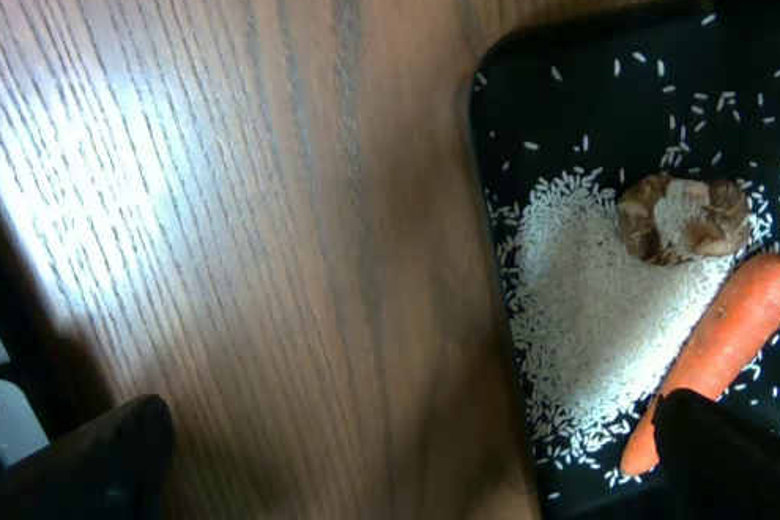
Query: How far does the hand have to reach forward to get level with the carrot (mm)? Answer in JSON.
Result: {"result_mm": 131}
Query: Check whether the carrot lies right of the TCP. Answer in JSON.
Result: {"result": true}
